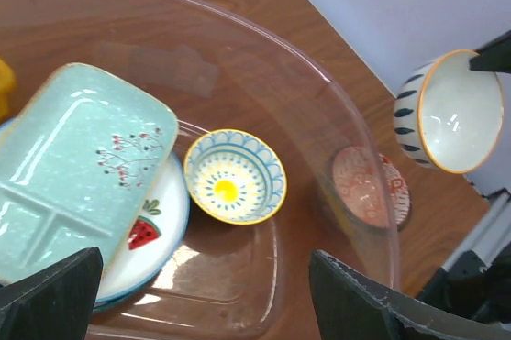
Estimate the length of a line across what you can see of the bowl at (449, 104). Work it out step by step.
Real span ≈ 10.7 cm
Edge pixels: (448, 53), (448, 171)
Apparent span = 171 − 53 = 118 px
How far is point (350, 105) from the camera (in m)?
0.37
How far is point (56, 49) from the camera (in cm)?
36.5
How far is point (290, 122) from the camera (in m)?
0.44
